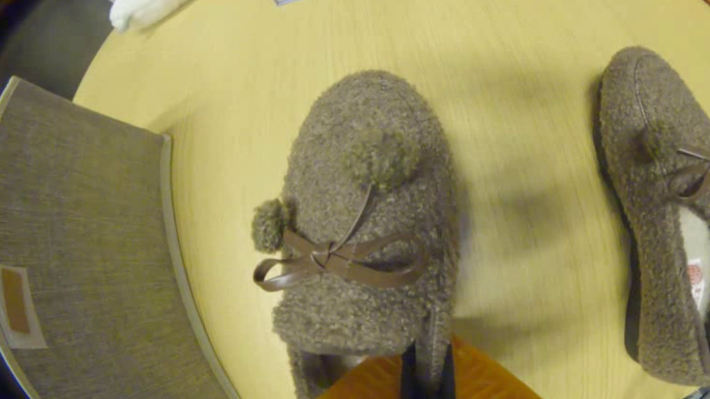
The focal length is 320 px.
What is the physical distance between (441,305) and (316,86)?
16.9 centimetres

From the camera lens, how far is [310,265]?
0.131 meters

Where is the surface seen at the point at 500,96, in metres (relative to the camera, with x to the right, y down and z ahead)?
(0.085, -0.076, 0.172)

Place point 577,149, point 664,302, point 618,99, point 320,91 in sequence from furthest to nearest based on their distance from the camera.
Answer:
point 320,91, point 577,149, point 618,99, point 664,302

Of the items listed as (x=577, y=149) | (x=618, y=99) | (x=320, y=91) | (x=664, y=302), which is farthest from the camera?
(x=320, y=91)

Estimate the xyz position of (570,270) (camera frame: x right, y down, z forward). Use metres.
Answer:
(0.117, 0.045, 0.142)

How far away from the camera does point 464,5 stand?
19.9cm

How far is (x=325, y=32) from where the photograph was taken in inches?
8.41

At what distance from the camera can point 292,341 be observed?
122mm

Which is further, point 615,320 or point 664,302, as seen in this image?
point 615,320

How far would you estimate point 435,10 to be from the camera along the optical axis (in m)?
0.201

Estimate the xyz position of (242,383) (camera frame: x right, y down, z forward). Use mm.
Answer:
(-84, 133, 168)

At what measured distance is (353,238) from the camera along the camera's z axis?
0.421 ft

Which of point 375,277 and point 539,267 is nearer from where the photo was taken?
point 375,277

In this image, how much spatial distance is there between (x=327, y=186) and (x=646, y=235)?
15.3 cm

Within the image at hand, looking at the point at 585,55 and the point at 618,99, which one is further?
the point at 585,55

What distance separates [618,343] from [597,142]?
150 mm

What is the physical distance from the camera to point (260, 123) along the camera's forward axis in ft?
0.657

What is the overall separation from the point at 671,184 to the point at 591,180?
62 millimetres

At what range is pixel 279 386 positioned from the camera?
0.533ft

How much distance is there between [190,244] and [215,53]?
18.7 cm

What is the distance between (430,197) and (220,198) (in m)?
0.136

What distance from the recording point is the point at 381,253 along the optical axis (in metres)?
0.124
